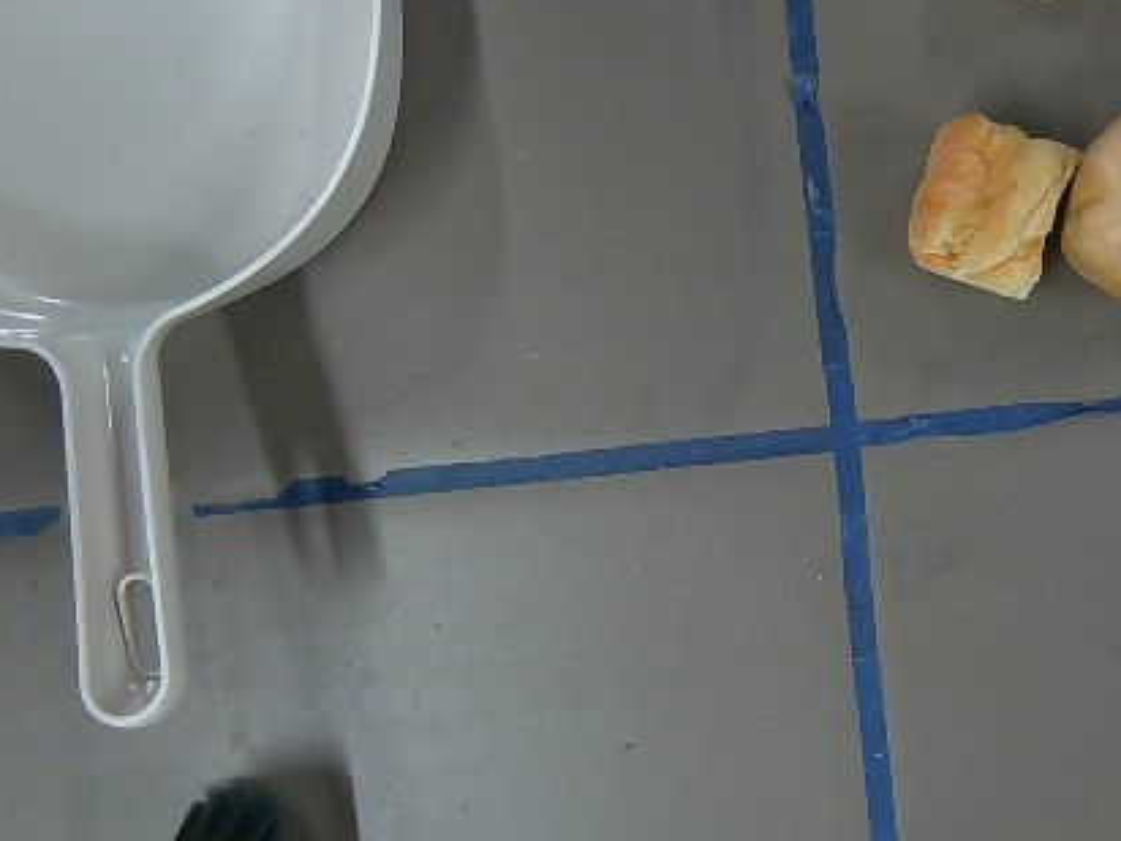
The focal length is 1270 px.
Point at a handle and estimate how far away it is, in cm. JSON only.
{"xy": [115, 428], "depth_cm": 41.2}
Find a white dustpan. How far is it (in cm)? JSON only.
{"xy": [131, 99], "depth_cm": 47.3}
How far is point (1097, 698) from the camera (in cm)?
47.6
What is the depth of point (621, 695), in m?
0.481
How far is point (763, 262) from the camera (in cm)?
47.2
